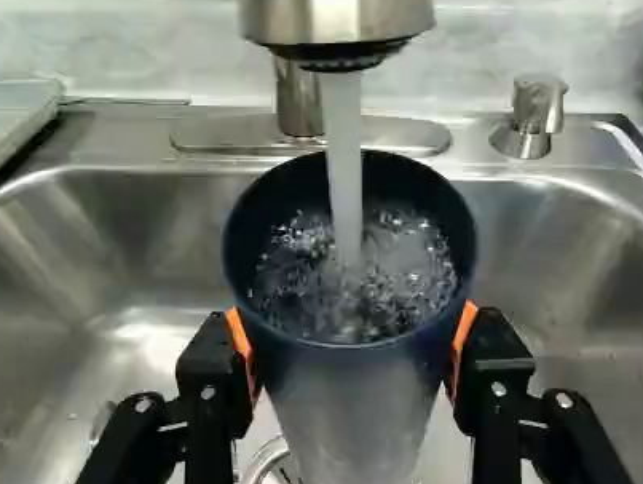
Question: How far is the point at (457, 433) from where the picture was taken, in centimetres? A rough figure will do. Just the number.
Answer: 38

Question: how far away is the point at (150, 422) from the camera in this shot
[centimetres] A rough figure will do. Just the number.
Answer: 12

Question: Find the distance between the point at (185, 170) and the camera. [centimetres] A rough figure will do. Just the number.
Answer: 34

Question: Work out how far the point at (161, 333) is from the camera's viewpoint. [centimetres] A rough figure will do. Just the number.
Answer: 46

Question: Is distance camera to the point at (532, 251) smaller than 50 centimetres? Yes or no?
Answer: yes

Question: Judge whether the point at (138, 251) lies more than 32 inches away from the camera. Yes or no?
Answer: no

